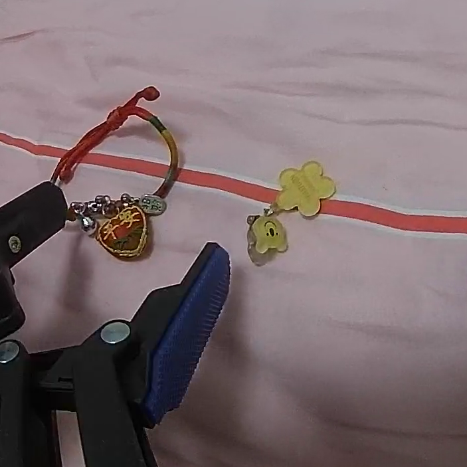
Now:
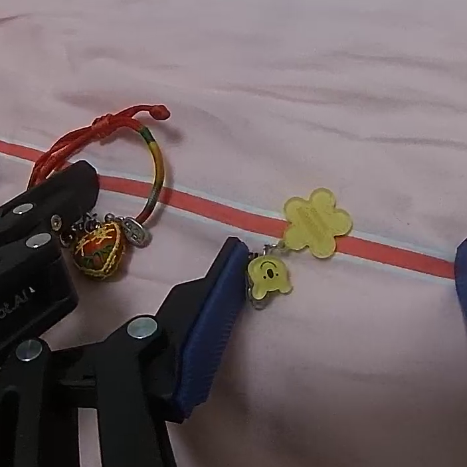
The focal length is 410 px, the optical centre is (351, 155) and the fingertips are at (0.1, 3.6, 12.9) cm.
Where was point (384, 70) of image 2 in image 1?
[367, 63]
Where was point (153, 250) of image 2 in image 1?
[169, 220]
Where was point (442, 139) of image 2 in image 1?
[418, 118]
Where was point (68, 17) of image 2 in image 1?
[84, 31]
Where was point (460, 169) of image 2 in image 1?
[434, 142]
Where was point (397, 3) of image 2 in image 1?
[380, 4]
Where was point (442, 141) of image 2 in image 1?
[418, 120]
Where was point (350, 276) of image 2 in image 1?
[336, 232]
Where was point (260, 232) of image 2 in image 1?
[260, 199]
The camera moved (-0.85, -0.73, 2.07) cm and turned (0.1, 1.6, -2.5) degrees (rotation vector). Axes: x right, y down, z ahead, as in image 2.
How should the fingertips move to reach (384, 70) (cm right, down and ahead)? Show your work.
Match in image 1: (367, 63)
Lens distortion: small
With the camera's turn undone = (367, 63) rotated by (-0.1, -1.6, 2.5) degrees = (360, 64)
Disparity in x = 360 − 384 = -24 px
Pixels from centre = 360 − 351 = 9 px
Depth = (focal length × move right − pixels from centre × move ahead) ÷ disparity = (410 × (-0.85) − 9 × 2.07) ÷ (-24) = (-348.5 − 18.63) ÷ (-24) = -367.13 ÷ (-24) = 15.3 cm
Right of the camera = (x − centre x) × depth ÷ focal length = (384 − 351) × 15.3 ÷ 410 = 1.2 cm
Down from the camera = (y − centre y) × depth ÷ focal length = (70 − 155) × 15.3 ÷ 410 = -3.2 cm
Offset = (right, down, depth) − fingertips = (1.2, -3.2, 15.3) − (0.1, 3.6, 12.9) = (1.1, -6.8, 2.4) cm
Between the fingers? no
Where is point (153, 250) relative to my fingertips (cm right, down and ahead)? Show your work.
Match in image 1: (169, 220)
Lens distortion: too large to triangulate
Depth by eye ≈ 11.1 cm
Right of the camera ≈ -6.0 cm
Down from the camera ≈ 2.9 cm
Offset = (right, down, depth) − fingertips = (-6.0, 2.9, 11.1) − (0.1, 3.6, 12.9) = (-6.1, -0.7, -1.8) cm
Between the fingers? no
